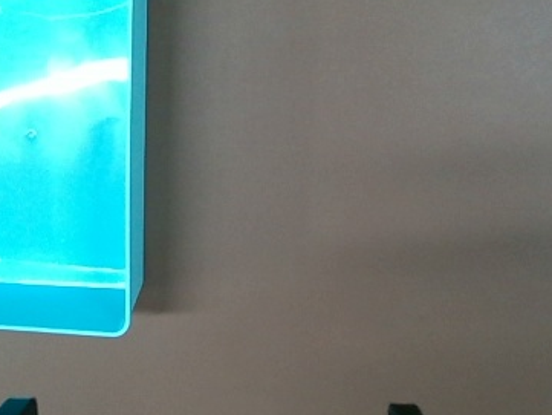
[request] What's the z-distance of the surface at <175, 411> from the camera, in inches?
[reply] 24.3 inches
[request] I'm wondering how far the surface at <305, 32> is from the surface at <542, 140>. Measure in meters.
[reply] 0.249 meters
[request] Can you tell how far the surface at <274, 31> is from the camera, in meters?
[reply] 0.556 meters
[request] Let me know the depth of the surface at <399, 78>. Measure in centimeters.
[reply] 56.5 centimeters
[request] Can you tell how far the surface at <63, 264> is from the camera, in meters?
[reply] 0.591 meters
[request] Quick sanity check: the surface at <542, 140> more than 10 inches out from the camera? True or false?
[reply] true
